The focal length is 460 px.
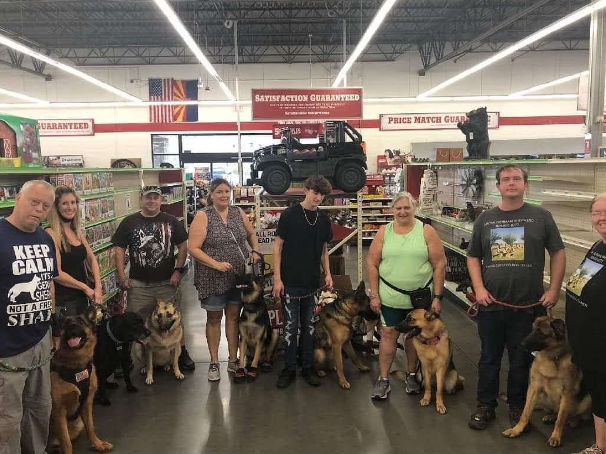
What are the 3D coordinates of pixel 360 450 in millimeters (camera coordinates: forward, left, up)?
(3058, -380, -1483)

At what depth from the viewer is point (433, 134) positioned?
670 inches

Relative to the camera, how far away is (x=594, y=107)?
604 cm

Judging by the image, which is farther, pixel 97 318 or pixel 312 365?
pixel 312 365

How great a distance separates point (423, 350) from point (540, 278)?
3.29ft

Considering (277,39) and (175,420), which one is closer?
(175,420)

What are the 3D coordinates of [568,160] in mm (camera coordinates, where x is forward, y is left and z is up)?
(3890, -2232, 560)

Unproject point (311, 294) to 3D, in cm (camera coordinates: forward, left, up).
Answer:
(397, -7, -58)

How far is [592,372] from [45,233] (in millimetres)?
3074

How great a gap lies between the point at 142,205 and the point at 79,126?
15.0 meters

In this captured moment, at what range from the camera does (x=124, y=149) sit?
17.2 metres

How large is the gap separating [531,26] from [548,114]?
389 centimetres

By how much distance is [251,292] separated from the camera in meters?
4.11

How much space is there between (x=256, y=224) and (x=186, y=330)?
1.59 meters

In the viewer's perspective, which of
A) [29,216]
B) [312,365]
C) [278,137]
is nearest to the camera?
[29,216]

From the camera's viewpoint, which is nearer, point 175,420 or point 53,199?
point 53,199

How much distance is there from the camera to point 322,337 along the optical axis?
4.27 m

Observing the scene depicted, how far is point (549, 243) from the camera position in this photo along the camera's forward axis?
3048mm

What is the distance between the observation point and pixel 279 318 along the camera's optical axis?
4.84 meters

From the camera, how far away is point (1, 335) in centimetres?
228

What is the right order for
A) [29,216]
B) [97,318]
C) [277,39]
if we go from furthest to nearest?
1. [277,39]
2. [97,318]
3. [29,216]

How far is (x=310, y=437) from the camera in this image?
323 cm

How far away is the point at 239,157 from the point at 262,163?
16.9 ft
